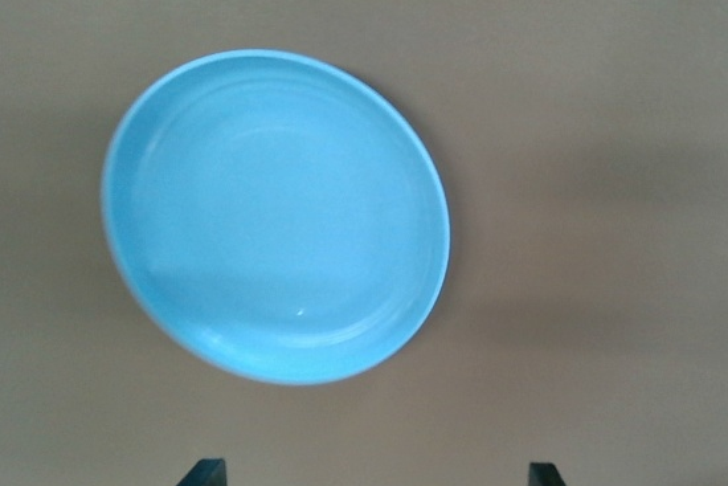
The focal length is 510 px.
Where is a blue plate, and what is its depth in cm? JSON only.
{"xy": [275, 213], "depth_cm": 31.0}
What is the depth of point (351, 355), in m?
0.340
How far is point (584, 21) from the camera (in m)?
0.263
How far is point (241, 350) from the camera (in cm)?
34.3
